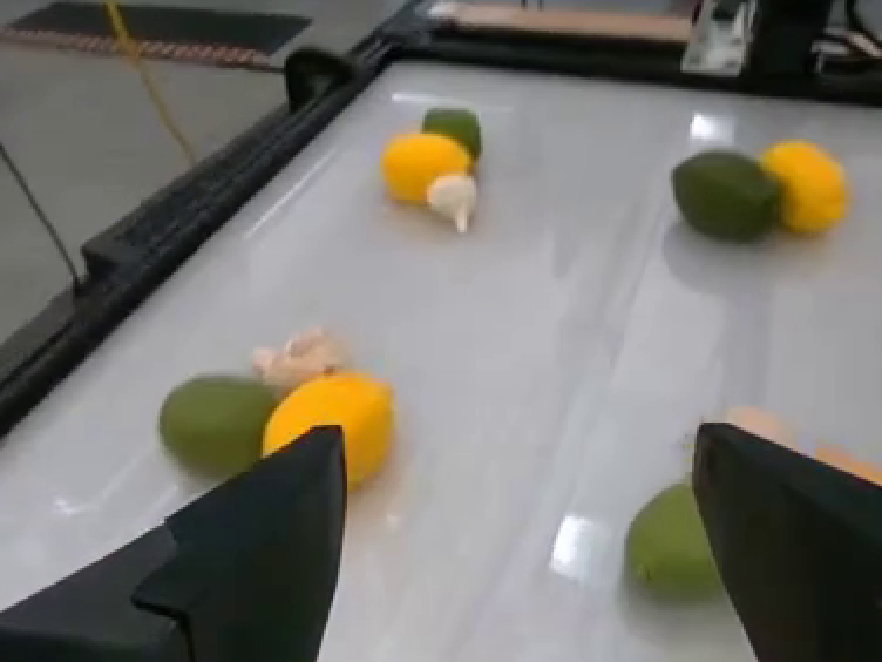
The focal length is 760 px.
[request] Nudging the dark green oval toy fruit at [219, 404] sideways with fingers on its left side in the camera's view: away from the gripper or toward the gripper?
[reply] Toward the gripper.
[request] Would a gripper starting at the left edge of the image have less or more risk of hitting the dark green oval toy fruit at [219, 404] than one at the right edge?
[reply] More.
